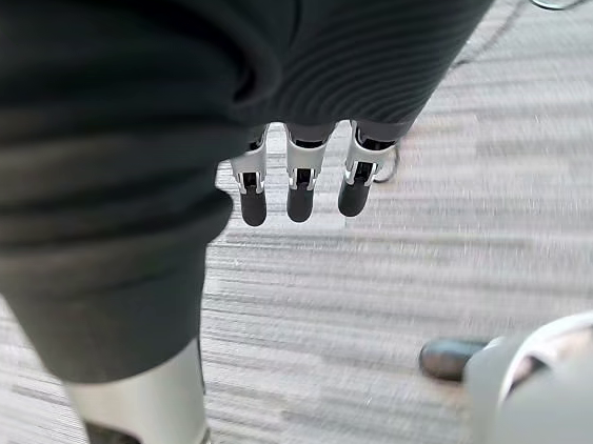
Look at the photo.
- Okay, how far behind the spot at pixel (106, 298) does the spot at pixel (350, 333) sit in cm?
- ~51.7 centimetres.
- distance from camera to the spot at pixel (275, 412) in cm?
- ~56.4 centimetres.
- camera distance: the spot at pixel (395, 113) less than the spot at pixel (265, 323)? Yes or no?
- Yes.
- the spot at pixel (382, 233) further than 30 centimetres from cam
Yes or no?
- Yes.
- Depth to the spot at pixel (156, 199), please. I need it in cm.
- ~5.3 centimetres.
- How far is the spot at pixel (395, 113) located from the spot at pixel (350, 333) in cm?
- ~53.1 centimetres.
